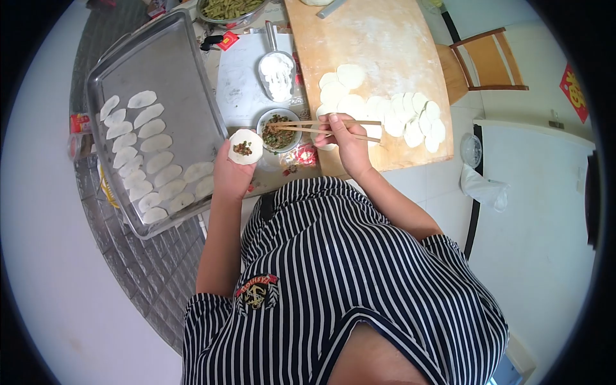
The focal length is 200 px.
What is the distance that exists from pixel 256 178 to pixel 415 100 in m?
0.565

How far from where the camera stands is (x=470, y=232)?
178.4cm

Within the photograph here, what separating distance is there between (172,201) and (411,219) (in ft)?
1.990

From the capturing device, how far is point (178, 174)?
47.8 cm

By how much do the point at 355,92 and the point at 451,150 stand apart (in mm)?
441

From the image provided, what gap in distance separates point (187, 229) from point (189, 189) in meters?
0.732

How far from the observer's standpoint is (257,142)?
0.414 meters

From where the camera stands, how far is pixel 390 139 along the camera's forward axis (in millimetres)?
522

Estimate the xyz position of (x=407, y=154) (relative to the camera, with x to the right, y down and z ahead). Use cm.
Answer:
(34.7, -14.2, 55.7)

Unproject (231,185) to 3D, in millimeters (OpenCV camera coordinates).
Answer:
(-136, -27, 374)

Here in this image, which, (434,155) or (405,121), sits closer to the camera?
(405,121)

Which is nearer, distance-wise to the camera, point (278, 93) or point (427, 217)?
point (427, 217)

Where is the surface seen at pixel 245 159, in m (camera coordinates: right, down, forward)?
(-0.118, -0.086, 0.414)

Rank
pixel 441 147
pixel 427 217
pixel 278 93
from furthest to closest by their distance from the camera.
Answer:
pixel 441 147 > pixel 278 93 > pixel 427 217

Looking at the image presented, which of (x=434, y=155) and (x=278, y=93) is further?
(x=434, y=155)

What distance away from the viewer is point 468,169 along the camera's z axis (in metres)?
1.426

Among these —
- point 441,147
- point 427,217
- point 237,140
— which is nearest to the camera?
point 427,217

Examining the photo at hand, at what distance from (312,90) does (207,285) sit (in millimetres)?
515

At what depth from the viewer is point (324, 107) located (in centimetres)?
48.1

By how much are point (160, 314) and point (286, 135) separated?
0.885m

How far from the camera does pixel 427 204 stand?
5.008 ft

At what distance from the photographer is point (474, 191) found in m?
1.397

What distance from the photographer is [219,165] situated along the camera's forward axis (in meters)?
0.374
